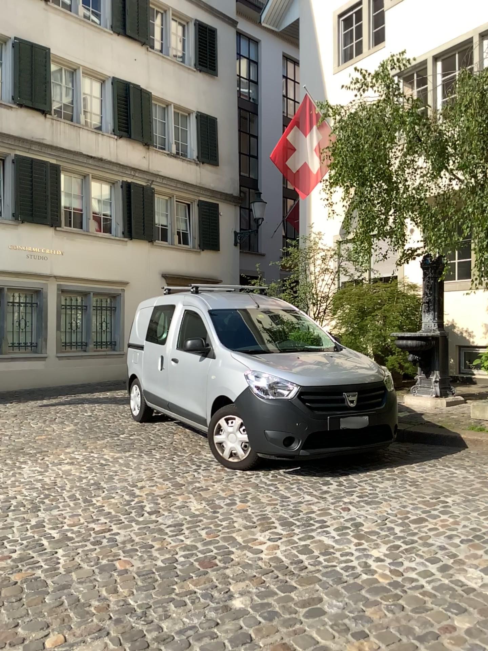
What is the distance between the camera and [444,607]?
8.20 ft

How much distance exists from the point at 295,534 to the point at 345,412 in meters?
1.77

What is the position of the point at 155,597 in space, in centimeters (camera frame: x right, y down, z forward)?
(-45, 136, 269)

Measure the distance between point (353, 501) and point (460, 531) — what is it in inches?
32.1

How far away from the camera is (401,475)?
14.8 ft

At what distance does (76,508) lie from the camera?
12.7 ft

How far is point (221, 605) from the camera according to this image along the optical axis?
2596 millimetres

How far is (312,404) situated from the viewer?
4.89m

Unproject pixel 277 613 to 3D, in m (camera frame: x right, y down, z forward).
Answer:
(0.15, 1.34, 2.51)

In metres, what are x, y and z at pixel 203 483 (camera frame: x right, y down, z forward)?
(-0.35, 1.32, 4.48)

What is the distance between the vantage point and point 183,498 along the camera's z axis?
4.11m

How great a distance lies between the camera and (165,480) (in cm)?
455

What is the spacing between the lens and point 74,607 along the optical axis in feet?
8.57

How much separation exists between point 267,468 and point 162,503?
121 cm

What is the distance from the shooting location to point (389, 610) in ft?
8.19
